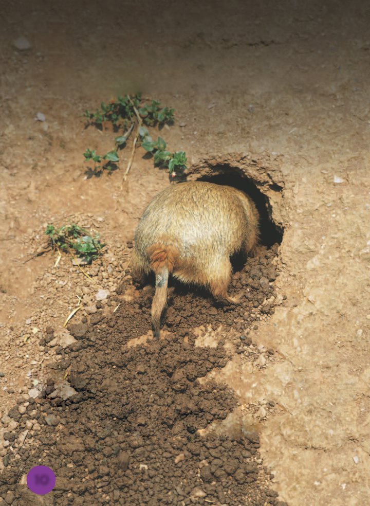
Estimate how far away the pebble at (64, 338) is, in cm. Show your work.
Opposite edges: (47, 344), (77, 340)
True size: about 26.3 cm
Size in the image = sqrt((77 - 47)^2 + (344 - 340)^2) = 30 px
Focal length: about 460 px
Distance from the camera = focal length * true size / size in the image = 460 * 26.3 / 30 = 403.3 cm
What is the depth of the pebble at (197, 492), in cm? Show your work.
Opposite edges: (190, 495), (206, 495)
True size: about 12.2 cm
Size in the image = 206 - 190 = 16 px
Distance from the camera = focal length * true size / size in the image = 460 * 12.2 / 16 = 350.8 cm
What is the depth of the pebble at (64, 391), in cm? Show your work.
Opposite edges: (50, 394), (77, 394)
True size: about 22.3 cm
Size in the image = 77 - 50 = 27 px
Distance from the camera = focal length * true size / size in the image = 460 * 22.3 / 27 = 379.9 cm
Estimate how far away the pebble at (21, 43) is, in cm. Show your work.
Opposite edges: (13, 44), (30, 44)
True size: about 18.2 cm
Size in the image = 30 - 13 = 17 px
Distance from the camera = focal length * true size / size in the image = 460 * 18.2 / 17 = 492.5 cm
